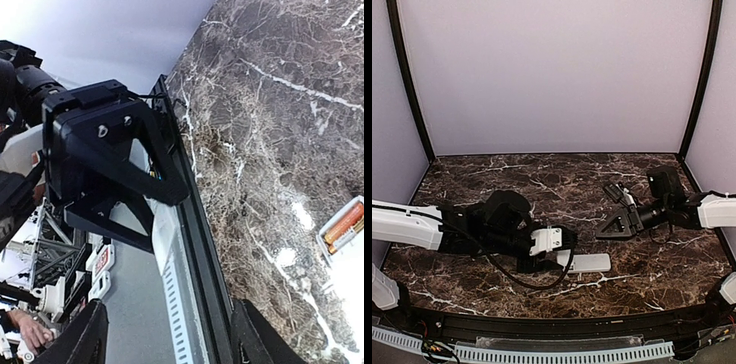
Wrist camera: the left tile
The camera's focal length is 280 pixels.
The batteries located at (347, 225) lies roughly 17.1 cm from the fingertips.
